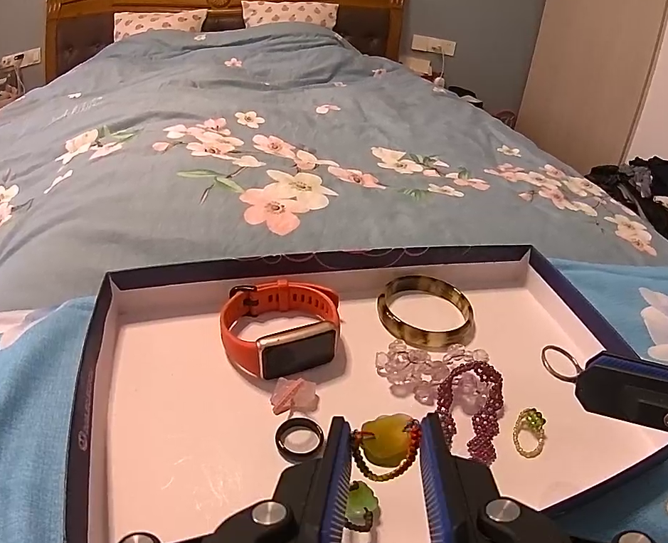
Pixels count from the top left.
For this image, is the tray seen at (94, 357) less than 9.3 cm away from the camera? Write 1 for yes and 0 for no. 0
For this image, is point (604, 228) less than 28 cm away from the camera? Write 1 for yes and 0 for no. 0
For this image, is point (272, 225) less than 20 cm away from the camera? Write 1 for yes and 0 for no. 0
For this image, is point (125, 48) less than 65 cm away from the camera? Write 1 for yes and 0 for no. 0
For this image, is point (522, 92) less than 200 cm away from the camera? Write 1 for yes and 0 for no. 0
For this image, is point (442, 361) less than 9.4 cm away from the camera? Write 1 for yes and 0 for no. 0
